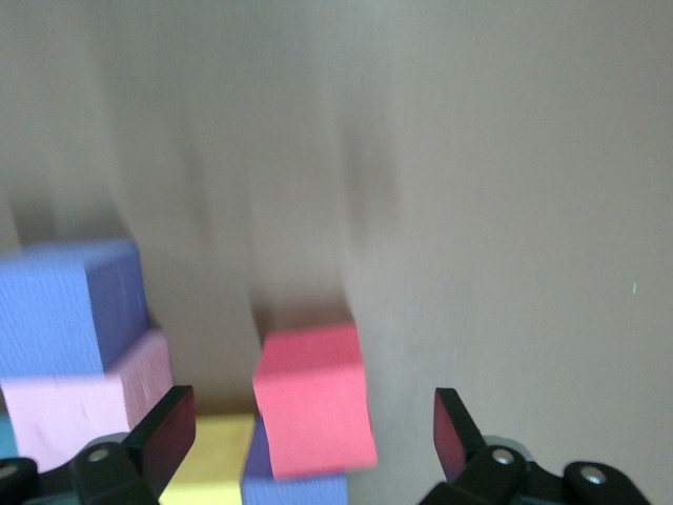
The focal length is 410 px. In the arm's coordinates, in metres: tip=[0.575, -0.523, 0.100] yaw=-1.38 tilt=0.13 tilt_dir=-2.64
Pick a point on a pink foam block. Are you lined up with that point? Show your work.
Pink foam block: pixel (309, 384)
Going straight down, the gripper lands at: (317, 317)
Gap right in the image ≈ -0.003 m
Gap up in the image ≈ -0.012 m
Image right, in the arm's axes = (cos(yaw), sin(yaw)) = (cos(-1.38), sin(-1.38)) = (0.190, -0.982)
Image up, in the arm's axes = (-sin(yaw), cos(yaw)) = (0.982, 0.190)
Move = gap right · image right + gap up · image up = -0.003 · (0.190, -0.982) + (-0.012) · (0.982, 0.190) = (-0.012, 0.001) m
Goal = tip + move = (0.575, -0.523) + (-0.012, 0.001) = (0.563, -0.522) m
Distance to move = √((-0.012)² + 0.001²) = 0.012 m
Lined up (within 0.02 m)? 0.012 < 0.02, so yes
